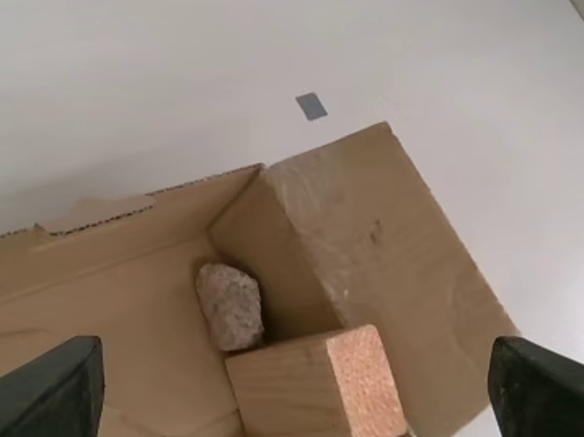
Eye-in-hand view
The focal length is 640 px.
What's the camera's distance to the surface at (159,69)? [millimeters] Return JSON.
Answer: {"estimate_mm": 526}
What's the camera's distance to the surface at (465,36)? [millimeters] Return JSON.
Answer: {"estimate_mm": 743}
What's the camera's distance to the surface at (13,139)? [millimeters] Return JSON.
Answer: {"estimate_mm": 440}
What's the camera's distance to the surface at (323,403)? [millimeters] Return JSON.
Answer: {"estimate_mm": 339}
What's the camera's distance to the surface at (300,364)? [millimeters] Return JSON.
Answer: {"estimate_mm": 351}
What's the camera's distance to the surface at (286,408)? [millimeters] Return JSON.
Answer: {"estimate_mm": 372}
